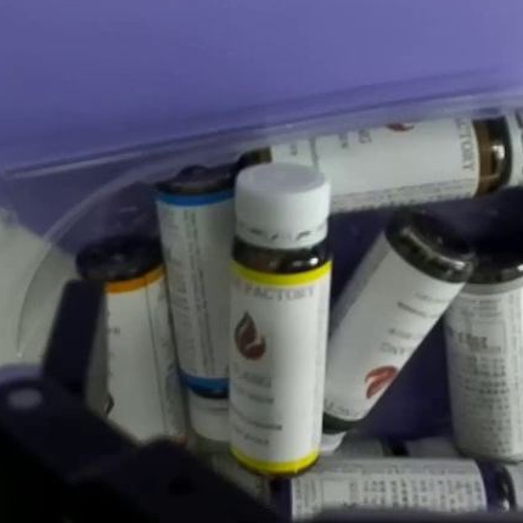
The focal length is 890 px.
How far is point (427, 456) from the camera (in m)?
0.253
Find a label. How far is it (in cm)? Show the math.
Location: (279, 301)
Opposite edges: (230, 367), (323, 369)
Size in pixels = sqrt((323 - 230)^2 + (369 - 367)^2) = 93 px
Actual size: about 2.2 cm
Depth = focal length * actual size / size in pixels = 890 * 2.2 / 93 = 21.1 cm
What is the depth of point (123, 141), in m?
0.240
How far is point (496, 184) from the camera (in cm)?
22.1
